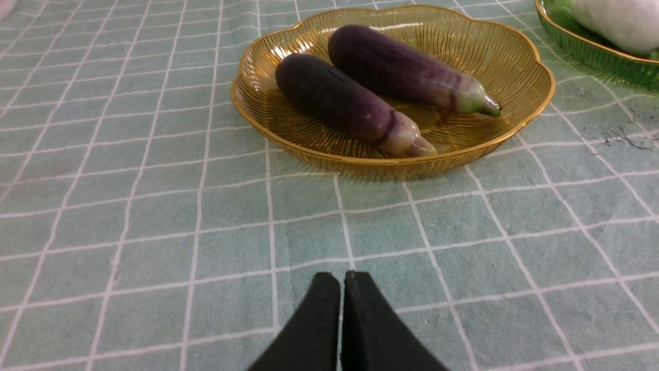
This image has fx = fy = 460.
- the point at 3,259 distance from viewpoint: 29.3 centimeters
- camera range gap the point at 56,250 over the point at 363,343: 21.4 centimeters
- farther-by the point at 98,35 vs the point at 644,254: 28.2 centimeters
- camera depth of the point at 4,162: 37.1 centimeters
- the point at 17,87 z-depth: 46.3 centimeters
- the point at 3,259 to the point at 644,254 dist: 38.6 centimeters
